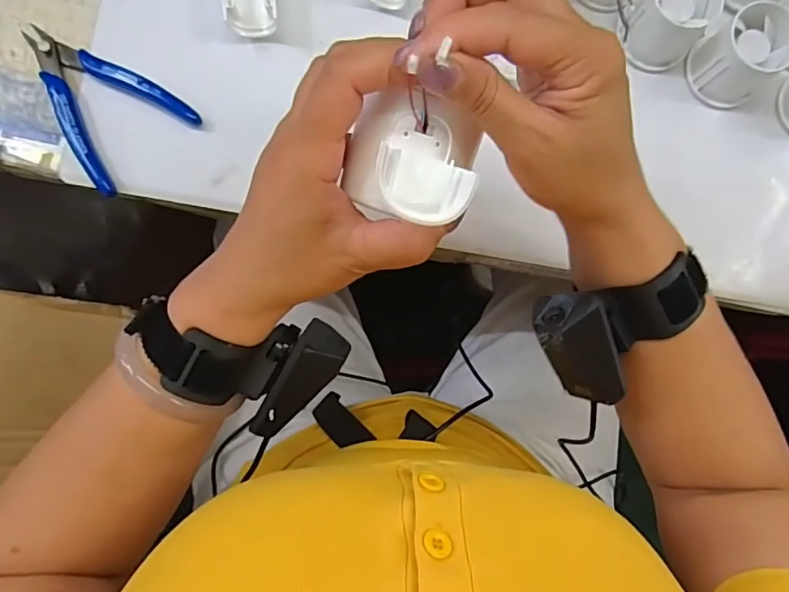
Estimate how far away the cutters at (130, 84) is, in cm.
34.0
